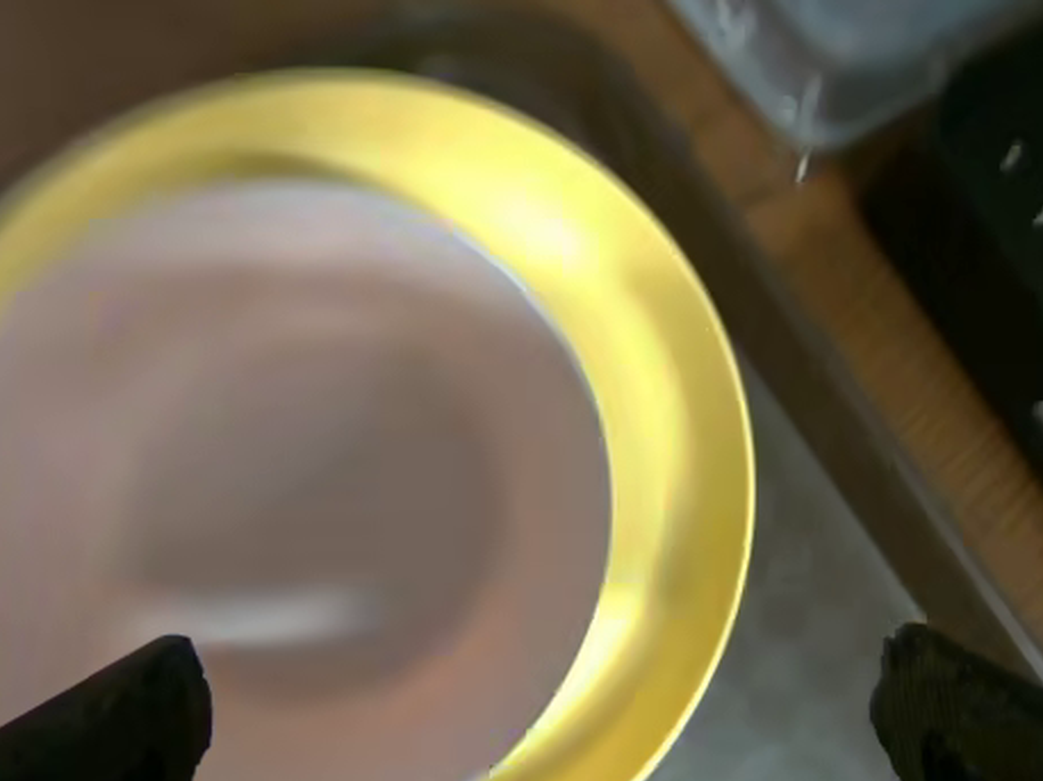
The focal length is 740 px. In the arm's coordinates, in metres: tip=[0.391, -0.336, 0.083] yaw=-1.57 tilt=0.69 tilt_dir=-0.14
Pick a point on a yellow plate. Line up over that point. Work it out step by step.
Yellow plate: pixel (376, 128)
Where the gripper would land: (485, 630)
Gap right in the image ≈ -0.031 m
Gap up in the image ≈ 0.118 m
Image right, in the arm's axes = (cos(yaw), sin(yaw)) = (cos(-1.57), sin(-1.57)) = (0.001, -1.000)
Image up, in the arm's axes = (-sin(yaw), cos(yaw)) = (1.000, 0.001)
Move = gap right × image right + gap up × image up = -0.031 × (0.001, -1.000) + 0.118 × (1.000, 0.001) = (0.118, 0.031) m
Goal = tip + move = (0.391, -0.336) + (0.118, 0.031) = (0.509, -0.305) m
Length of the move = √(0.118² + 0.031²) = 0.122 m
Lined up already (within 0.02 m)? 0.122 ≥ 0.02, so no
